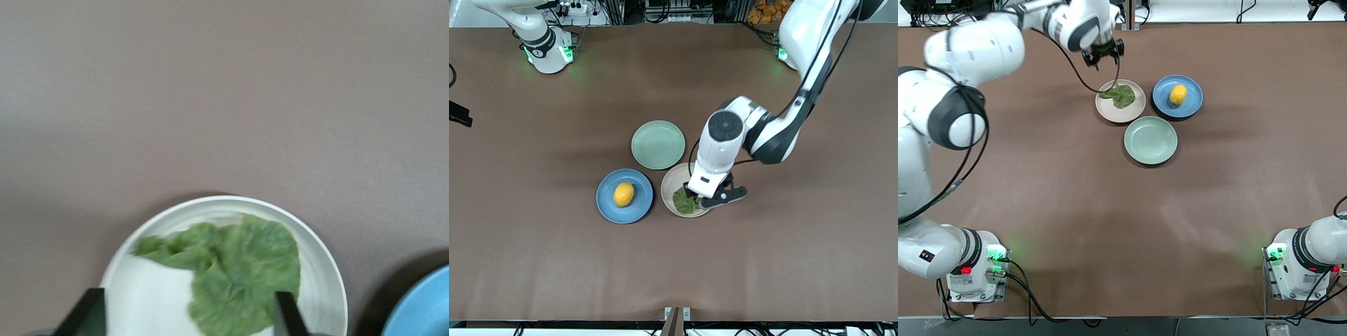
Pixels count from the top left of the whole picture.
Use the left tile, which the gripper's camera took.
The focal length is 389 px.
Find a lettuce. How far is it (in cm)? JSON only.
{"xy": [236, 272], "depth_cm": 30.2}
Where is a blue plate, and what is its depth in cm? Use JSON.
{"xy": [421, 318], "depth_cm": 31.4}
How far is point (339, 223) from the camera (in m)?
0.32
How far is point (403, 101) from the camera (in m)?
0.33
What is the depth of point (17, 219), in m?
0.31
